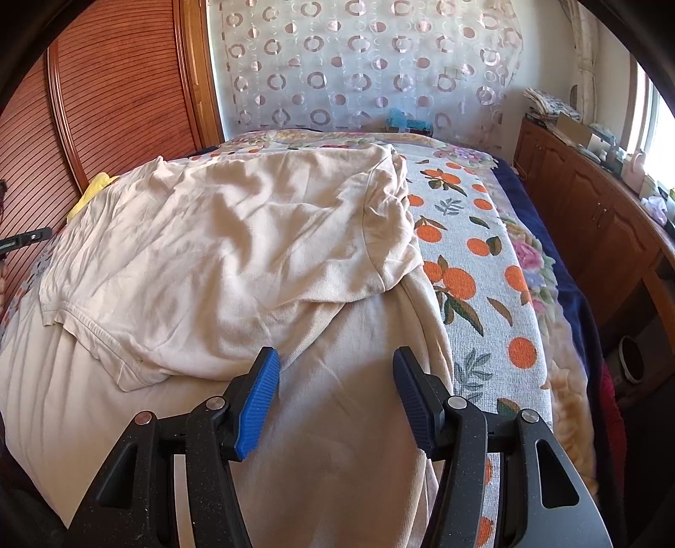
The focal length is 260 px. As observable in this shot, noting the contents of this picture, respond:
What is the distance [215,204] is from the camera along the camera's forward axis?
20.8 cm

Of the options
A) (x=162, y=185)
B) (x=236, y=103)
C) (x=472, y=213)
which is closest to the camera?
(x=472, y=213)

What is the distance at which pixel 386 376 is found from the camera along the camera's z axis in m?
0.112

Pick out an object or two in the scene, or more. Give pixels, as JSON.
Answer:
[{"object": "dark round pot", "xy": [633, 358]}]

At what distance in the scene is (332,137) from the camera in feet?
3.725

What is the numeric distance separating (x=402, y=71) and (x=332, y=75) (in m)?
0.494

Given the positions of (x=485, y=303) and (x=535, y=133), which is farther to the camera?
(x=535, y=133)

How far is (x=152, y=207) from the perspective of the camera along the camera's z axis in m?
0.221

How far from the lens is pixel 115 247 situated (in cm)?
18.1

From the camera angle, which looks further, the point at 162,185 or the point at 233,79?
the point at 233,79

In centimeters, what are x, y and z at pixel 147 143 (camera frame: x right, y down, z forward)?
(-79.0, -60.2, 73.9)

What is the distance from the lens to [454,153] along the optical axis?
40.03 inches

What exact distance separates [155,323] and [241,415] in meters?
0.104

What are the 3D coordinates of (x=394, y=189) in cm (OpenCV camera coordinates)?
(4.5, -7.7, 19.1)

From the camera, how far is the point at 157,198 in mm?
233

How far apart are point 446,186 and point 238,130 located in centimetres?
222.1

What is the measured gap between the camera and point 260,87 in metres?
1.503

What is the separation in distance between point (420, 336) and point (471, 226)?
0.127 m
